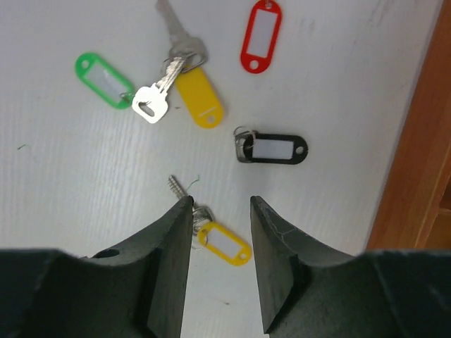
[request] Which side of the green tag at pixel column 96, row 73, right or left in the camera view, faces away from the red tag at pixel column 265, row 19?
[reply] left
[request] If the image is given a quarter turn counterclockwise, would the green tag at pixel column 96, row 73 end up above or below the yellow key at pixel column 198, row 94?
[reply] below
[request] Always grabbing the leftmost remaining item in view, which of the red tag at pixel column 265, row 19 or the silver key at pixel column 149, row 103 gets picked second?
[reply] the red tag
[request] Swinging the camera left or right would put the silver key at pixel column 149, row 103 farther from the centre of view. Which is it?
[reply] right
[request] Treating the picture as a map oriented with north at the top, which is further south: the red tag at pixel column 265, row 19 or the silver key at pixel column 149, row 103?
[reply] the silver key
